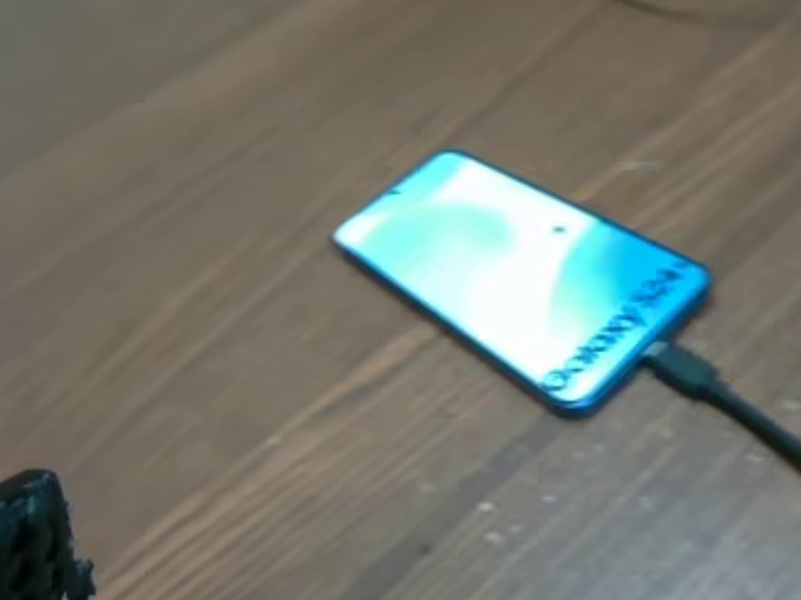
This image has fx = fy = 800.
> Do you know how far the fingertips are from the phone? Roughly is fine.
about 211 mm
